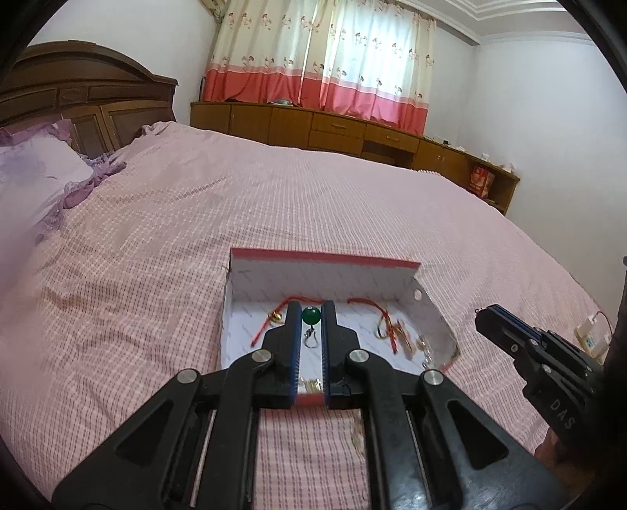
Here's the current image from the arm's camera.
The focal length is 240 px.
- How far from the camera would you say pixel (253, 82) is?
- 186.7 cm
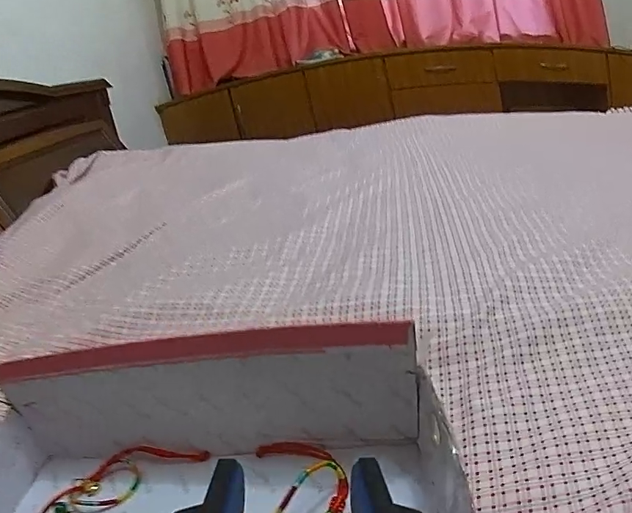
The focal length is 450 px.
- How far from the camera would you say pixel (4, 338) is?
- 47.3 cm
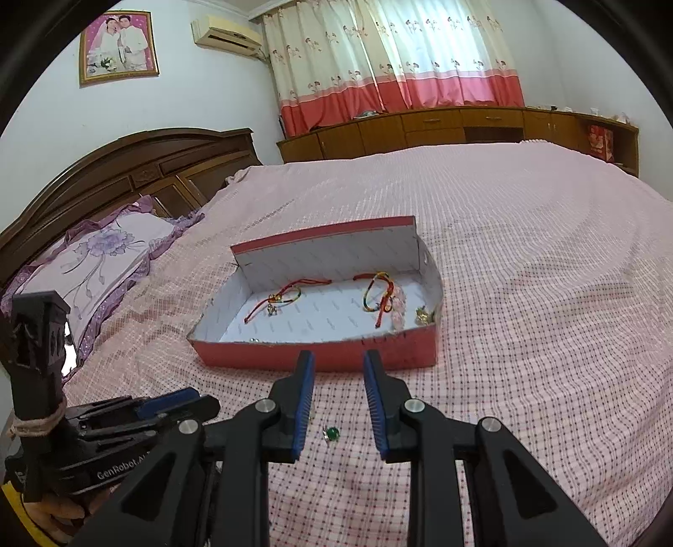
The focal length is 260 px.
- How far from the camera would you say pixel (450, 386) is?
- 18.8 cm
